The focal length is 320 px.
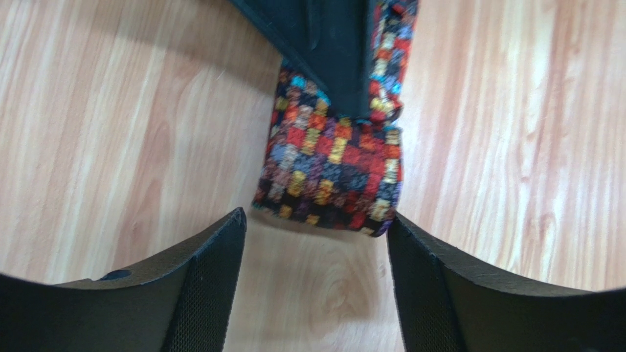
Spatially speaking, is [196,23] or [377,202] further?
[196,23]

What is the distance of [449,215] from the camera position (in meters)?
0.17

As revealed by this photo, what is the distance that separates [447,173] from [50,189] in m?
0.19

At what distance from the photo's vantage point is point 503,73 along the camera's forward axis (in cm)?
17.8

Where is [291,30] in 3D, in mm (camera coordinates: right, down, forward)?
(-10, -58, 123)

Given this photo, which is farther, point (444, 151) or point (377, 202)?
point (444, 151)

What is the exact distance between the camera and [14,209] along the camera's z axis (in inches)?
5.60

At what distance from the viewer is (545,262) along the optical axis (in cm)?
17.3

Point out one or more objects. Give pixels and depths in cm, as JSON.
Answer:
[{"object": "small coil", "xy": [330, 168], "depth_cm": 13.1}]

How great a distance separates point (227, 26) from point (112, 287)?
0.14 meters

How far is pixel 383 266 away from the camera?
162 mm

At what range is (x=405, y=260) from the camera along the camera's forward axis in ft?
0.39

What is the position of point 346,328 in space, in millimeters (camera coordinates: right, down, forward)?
(14, 75, 158)

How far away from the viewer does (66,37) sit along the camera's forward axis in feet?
0.49

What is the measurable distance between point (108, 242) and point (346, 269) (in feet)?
0.37

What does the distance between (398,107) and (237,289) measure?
0.12 m

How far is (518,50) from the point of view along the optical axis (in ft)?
0.59

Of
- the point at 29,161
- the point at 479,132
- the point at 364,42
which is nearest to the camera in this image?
the point at 364,42
